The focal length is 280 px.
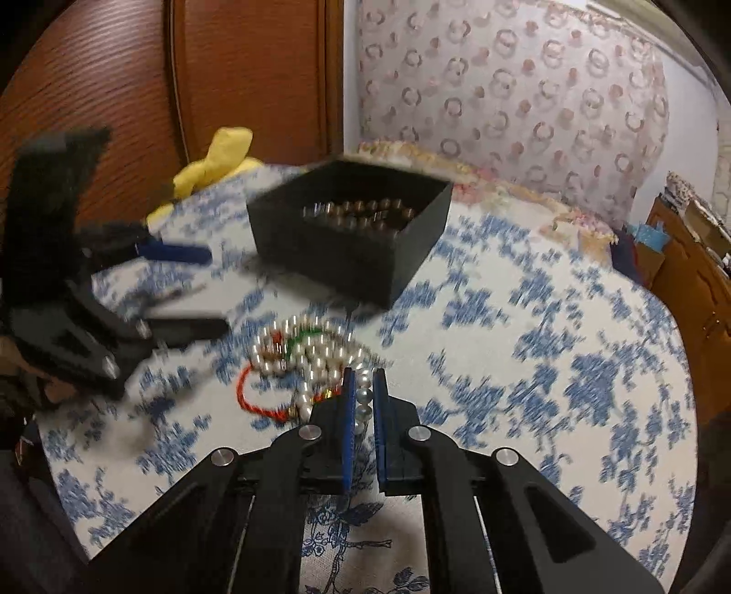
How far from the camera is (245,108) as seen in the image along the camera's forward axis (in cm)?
75.3

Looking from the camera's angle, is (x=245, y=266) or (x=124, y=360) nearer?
(x=124, y=360)

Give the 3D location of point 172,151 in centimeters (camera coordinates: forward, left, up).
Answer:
(63.3, 60.9, 50.0)

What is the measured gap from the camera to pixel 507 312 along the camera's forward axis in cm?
19.2

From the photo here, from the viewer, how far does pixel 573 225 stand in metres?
0.893

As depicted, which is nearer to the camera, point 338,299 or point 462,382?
point 462,382

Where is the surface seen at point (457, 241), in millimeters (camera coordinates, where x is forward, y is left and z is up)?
(255, -90, 64)

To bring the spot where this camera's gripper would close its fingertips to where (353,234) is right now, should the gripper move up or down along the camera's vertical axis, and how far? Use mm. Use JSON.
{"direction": "up", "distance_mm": 79}

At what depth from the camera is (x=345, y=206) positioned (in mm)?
258

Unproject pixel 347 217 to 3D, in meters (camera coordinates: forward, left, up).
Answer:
(0.254, 0.016, 0.085)

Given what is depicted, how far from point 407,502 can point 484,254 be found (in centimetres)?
21.4

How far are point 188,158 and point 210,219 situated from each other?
25.37 inches

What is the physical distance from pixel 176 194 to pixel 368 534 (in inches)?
27.26

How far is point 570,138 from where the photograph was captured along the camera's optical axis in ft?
3.971

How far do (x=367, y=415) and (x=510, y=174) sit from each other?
208.0cm

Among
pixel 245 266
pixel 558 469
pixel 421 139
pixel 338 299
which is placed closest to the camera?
pixel 558 469

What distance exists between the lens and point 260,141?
89.6 cm

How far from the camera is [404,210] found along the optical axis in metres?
0.249

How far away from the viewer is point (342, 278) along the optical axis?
193 millimetres

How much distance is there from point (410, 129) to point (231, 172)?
1712mm

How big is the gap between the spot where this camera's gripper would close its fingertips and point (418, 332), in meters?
0.065

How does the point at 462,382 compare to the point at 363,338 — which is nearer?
the point at 462,382

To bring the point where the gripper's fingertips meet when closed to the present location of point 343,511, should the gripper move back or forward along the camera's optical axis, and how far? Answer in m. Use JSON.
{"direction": "back", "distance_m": 0.023}

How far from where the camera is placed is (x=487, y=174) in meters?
1.165

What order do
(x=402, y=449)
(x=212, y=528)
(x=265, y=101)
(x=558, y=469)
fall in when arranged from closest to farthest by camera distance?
(x=212, y=528) < (x=402, y=449) < (x=558, y=469) < (x=265, y=101)

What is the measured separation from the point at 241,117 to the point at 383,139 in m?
1.486

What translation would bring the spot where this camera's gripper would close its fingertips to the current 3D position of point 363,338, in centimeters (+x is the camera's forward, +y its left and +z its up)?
(4.8, 0.2, 1.7)
